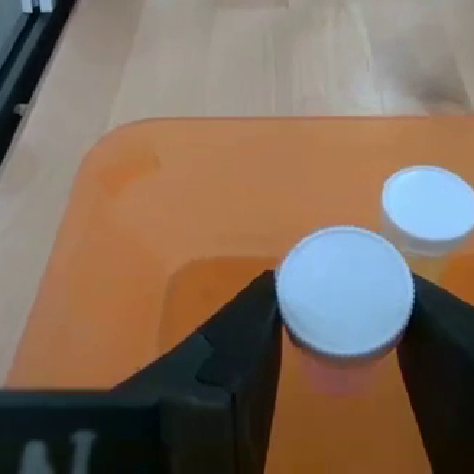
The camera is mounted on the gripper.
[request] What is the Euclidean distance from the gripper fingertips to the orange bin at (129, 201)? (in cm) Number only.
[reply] 8.3
